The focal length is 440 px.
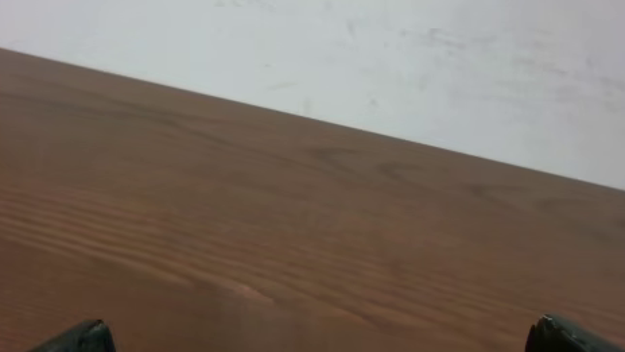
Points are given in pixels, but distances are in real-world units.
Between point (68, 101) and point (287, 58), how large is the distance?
0.268 m

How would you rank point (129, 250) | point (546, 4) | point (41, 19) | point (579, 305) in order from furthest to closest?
point (41, 19), point (546, 4), point (579, 305), point (129, 250)

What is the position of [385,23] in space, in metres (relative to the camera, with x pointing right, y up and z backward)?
(0.089, 0.184, -0.530)

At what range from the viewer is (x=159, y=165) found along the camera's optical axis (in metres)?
0.444

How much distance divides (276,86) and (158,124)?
16.0cm

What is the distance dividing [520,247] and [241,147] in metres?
0.319

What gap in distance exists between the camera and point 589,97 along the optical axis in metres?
0.549

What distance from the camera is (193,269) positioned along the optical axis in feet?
1.088

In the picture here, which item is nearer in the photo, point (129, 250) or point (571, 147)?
point (129, 250)

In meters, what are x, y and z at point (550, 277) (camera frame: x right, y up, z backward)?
(0.226, -0.096, -0.406)

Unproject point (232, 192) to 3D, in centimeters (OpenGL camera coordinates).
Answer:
(-7.8, -1.6, -42.8)

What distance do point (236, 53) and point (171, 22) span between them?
0.287 ft

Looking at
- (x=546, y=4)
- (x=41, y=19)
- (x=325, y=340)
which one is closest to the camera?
(x=325, y=340)

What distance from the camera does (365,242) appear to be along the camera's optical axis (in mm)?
400

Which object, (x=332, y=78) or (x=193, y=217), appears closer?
(x=193, y=217)

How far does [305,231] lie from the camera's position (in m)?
0.397

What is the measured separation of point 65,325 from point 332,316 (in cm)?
17.4

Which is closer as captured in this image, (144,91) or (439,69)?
(439,69)

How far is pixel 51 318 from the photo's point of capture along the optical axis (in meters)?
0.274

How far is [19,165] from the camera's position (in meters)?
0.402

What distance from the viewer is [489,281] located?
15.15 inches

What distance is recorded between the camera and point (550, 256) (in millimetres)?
434

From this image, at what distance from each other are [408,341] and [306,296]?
0.082 m
